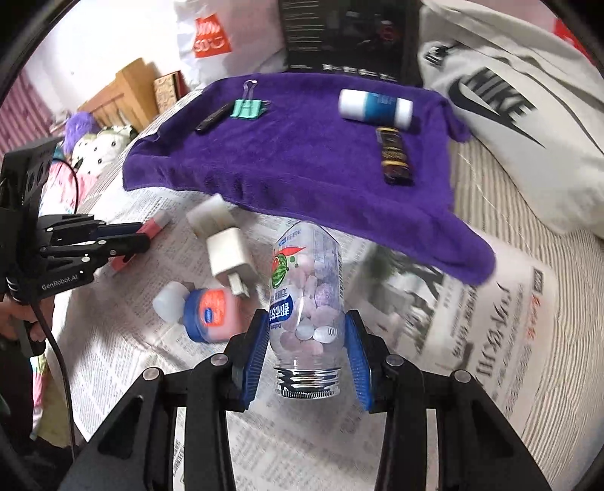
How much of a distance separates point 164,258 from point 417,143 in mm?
269

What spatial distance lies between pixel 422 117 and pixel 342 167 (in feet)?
0.413

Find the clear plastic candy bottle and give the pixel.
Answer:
(308,298)

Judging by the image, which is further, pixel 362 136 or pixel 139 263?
pixel 362 136

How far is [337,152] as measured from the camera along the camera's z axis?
203 mm

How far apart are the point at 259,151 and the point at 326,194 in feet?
0.386

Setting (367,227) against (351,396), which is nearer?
(351,396)

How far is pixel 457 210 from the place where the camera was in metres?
0.168

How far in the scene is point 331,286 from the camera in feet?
0.327

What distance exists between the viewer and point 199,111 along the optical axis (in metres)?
0.268

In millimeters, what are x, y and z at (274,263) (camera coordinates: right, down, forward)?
(-16, 3, 115)

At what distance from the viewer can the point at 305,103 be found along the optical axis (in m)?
0.256

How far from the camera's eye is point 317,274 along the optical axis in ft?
0.326

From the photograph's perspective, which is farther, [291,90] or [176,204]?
[291,90]

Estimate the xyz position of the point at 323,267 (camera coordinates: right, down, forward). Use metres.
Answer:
(0.007, 0.005, 0.101)

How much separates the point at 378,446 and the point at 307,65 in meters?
0.501

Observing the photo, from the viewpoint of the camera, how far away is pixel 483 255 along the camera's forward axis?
0.120 meters

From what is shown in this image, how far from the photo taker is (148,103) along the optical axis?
583 mm
